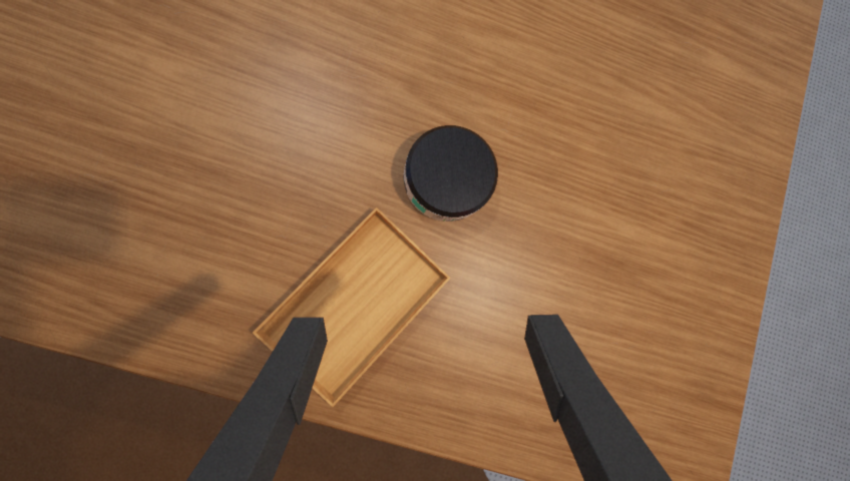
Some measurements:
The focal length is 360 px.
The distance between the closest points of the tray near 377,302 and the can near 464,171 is 0.027 m.
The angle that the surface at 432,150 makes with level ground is 0°.
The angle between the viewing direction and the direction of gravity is 9°.
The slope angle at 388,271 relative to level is 0°.
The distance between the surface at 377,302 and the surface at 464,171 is 0.143 m.
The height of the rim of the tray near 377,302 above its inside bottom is 0.015 m.
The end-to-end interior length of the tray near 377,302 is 0.147 m.
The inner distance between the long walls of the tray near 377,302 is 0.089 m.
